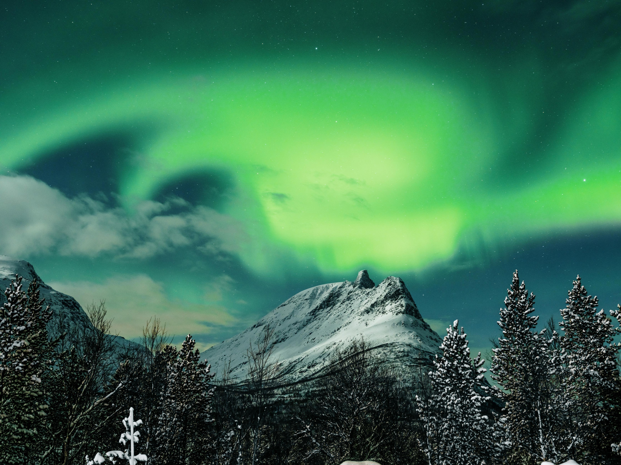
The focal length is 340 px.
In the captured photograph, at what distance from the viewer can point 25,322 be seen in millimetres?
20016

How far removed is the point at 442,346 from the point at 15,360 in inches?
1265

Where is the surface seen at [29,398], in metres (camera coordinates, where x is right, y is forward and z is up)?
(-15.08, 18.39, -8.91)

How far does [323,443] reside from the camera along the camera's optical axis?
2473 centimetres

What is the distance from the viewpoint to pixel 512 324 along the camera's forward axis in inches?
1051

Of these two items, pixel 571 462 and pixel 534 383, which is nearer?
pixel 571 462

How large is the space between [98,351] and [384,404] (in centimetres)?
2187

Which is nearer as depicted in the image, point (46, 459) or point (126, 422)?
point (126, 422)

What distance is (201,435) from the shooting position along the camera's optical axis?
30.0 meters

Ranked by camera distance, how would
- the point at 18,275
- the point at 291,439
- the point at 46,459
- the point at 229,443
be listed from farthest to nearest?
the point at 291,439
the point at 229,443
the point at 18,275
the point at 46,459

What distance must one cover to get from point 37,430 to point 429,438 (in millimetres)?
29199

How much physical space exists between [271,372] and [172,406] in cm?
1317

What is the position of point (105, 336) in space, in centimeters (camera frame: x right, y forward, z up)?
(-1304, 2181, -666)

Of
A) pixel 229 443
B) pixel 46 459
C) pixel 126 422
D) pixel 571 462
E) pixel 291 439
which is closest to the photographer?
pixel 571 462

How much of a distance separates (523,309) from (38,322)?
34475 millimetres

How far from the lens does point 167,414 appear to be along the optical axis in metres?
27.5

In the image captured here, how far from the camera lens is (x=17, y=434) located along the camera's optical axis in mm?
17156

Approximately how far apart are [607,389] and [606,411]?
4.79ft

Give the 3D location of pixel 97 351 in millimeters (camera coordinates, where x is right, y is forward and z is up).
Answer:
(-11618, 18688, -6512)

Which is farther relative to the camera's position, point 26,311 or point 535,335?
point 535,335

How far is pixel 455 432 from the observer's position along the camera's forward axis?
27688mm

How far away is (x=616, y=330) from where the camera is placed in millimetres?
25828

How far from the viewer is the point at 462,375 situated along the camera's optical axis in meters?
30.4
